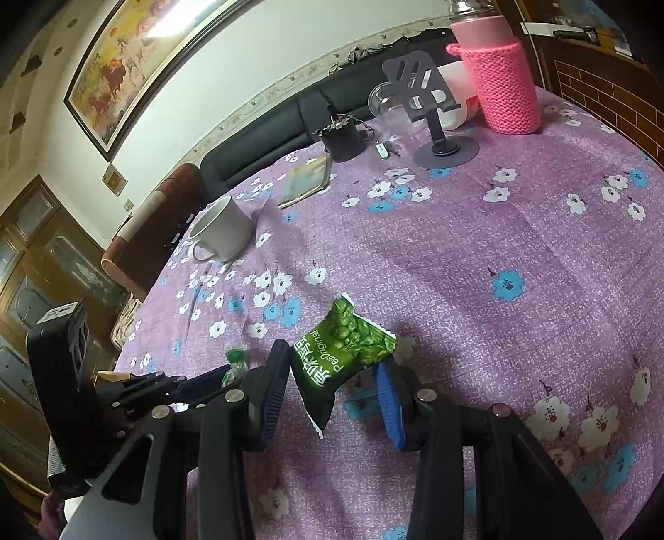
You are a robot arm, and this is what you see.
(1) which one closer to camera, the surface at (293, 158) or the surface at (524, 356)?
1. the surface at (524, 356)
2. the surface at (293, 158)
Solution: 1. the surface at (524, 356)
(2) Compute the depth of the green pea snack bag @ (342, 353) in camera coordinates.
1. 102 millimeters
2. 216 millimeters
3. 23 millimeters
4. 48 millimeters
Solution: 1. 102 millimeters
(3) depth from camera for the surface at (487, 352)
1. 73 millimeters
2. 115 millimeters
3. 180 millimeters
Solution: 2. 115 millimeters
